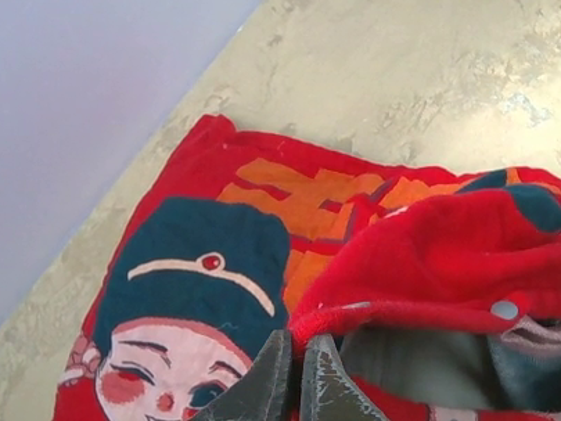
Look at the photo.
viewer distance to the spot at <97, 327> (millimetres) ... 606
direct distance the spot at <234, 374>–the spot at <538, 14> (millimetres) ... 577
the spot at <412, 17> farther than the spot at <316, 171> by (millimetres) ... 111
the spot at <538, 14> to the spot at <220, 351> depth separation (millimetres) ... 134
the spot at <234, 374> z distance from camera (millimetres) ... 528
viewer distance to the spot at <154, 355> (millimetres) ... 567
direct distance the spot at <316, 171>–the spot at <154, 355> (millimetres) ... 270
